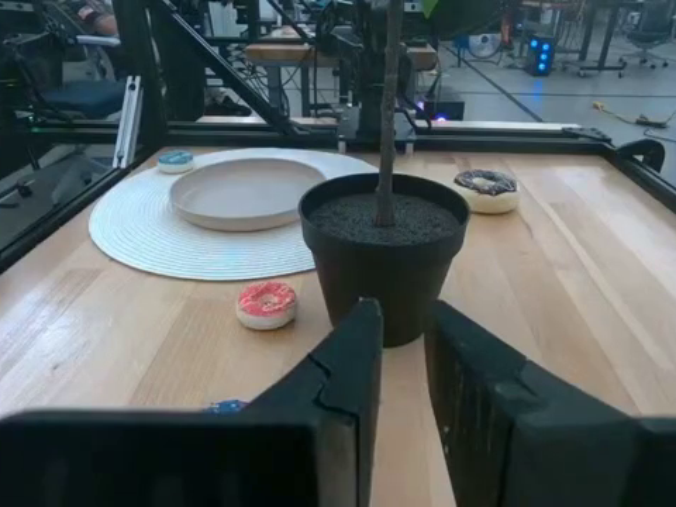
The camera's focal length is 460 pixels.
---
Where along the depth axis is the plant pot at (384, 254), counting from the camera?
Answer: 27.9 centimeters, roughly.
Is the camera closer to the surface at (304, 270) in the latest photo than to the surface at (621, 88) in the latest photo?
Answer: Yes.
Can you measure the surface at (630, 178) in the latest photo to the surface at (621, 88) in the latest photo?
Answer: Roughly 406.5 centimeters in a straight line.
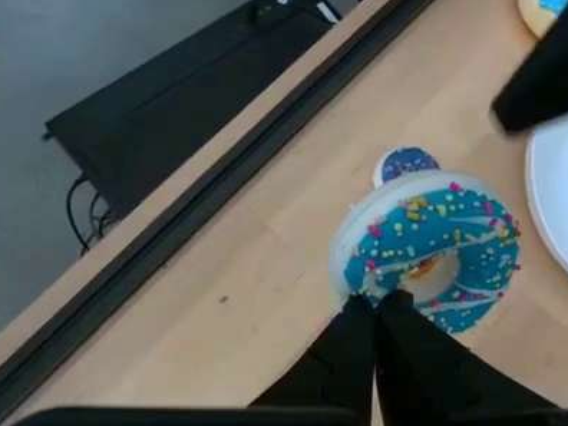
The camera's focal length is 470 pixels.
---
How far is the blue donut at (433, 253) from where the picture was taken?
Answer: It's about 10.4 centimeters away.
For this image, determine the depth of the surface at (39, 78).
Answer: I'd estimate 115.7 centimeters.
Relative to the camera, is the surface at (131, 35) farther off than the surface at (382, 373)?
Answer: Yes.
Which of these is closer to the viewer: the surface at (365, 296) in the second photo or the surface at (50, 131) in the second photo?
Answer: the surface at (365, 296) in the second photo
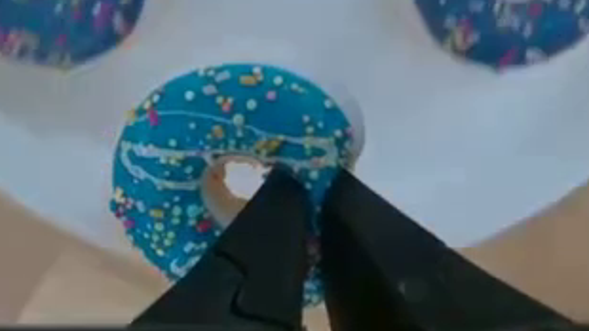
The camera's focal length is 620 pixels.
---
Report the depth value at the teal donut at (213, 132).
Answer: The camera is 10.4 centimeters from the teal donut at (213, 132).
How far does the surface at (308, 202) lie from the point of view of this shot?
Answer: That's 9.9 centimeters.
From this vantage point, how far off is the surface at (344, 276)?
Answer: Close to 8.9 centimeters.
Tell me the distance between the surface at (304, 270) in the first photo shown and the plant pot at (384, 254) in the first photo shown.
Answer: 16.4 centimeters or so.
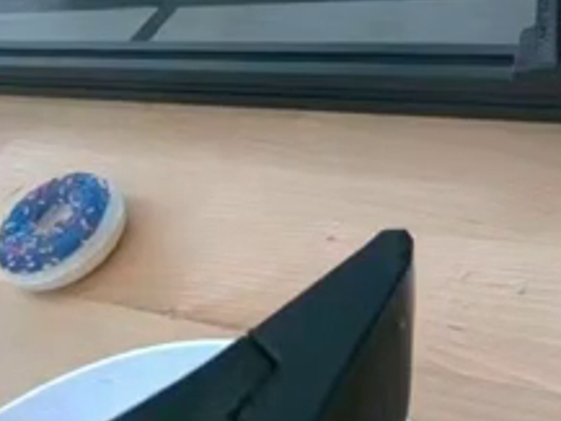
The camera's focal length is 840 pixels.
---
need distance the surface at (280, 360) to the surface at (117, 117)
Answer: approx 34.2 centimeters
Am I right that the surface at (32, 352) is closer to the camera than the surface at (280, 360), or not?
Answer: No.
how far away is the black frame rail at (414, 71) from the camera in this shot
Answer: The camera is 31.2 centimeters from the black frame rail at (414, 71).
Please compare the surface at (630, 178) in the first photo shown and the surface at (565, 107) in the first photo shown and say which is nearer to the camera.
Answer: The surface at (630, 178) in the first photo shown is the nearer one.
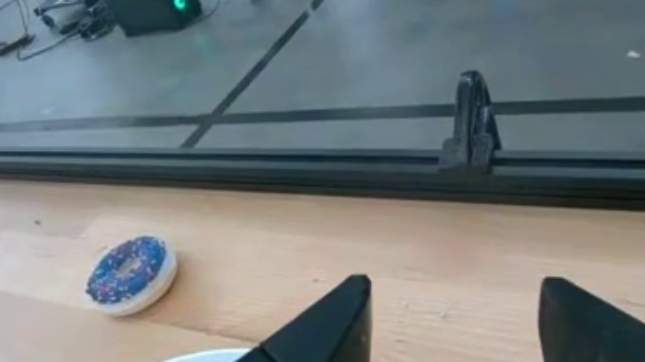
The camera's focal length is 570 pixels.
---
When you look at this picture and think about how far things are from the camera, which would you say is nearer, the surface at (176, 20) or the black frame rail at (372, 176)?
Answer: The black frame rail at (372, 176) is closer to the camera.
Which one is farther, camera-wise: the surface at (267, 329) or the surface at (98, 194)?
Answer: The surface at (98, 194), I'd say.
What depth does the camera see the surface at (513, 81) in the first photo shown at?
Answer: Roughly 393.4 centimeters.
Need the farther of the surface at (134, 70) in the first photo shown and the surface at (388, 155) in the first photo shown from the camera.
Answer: That's the surface at (134, 70) in the first photo shown.
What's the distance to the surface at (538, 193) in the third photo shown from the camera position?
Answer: 14.5 centimeters or so.
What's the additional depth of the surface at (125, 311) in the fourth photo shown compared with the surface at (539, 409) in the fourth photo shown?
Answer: I'd say 9.6 centimeters.
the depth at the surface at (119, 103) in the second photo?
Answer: Approximately 68.0 centimeters.
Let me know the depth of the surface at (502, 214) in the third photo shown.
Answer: About 14.7 centimeters.
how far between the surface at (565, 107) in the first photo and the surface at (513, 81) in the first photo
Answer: ~74.3 centimeters
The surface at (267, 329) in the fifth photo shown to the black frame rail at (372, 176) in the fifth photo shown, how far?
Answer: Close to 10.2 centimeters.
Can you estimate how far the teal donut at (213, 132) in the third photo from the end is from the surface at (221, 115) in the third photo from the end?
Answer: Best guess: 0.3 centimeters.
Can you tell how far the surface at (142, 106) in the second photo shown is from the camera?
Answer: 68.3 centimeters.
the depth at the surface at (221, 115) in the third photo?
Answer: 10.3 centimeters or so.
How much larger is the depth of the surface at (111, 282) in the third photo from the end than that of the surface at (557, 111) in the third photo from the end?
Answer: Roughly 3.8 centimeters farther from the camera.
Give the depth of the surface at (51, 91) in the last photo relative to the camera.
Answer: Maybe 341.2 centimeters.
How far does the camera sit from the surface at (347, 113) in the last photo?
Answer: Looks like 209.2 centimeters.
